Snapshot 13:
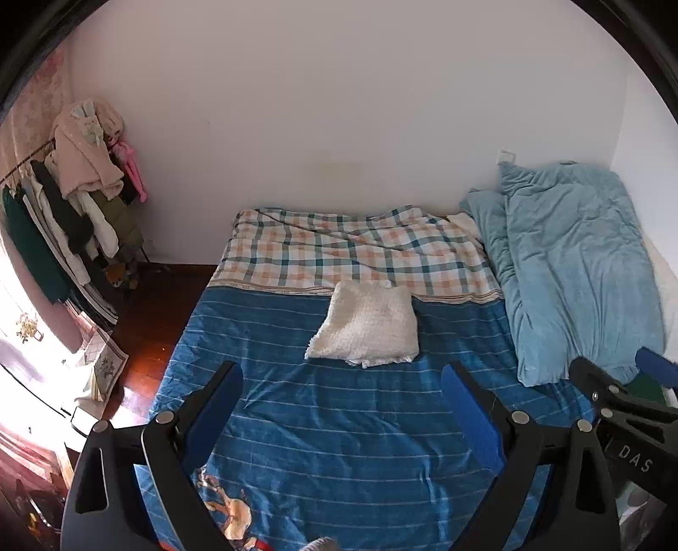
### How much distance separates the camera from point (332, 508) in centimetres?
46.5 centimetres

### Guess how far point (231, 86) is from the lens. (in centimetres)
81.3 centimetres

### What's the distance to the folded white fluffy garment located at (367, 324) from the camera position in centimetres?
76.1 centimetres

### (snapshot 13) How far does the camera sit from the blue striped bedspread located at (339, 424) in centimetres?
62.3 centimetres

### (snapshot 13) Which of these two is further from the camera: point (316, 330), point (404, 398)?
point (316, 330)

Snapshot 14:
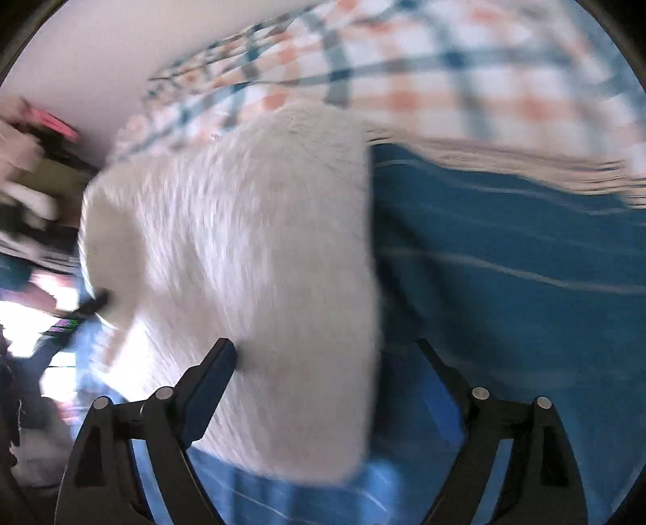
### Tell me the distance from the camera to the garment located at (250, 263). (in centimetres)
11.1 centimetres

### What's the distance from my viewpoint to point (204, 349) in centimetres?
11.8 centimetres

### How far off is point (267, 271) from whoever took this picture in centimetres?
11.0 centimetres

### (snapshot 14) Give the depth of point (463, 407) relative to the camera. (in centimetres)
6.3 centimetres

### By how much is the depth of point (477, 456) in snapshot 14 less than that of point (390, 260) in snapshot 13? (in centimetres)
96.8 centimetres

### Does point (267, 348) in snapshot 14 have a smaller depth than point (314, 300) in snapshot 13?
yep

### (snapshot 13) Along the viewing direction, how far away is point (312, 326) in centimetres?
82.8 centimetres

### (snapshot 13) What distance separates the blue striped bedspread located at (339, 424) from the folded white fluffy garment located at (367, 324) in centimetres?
29.9 centimetres

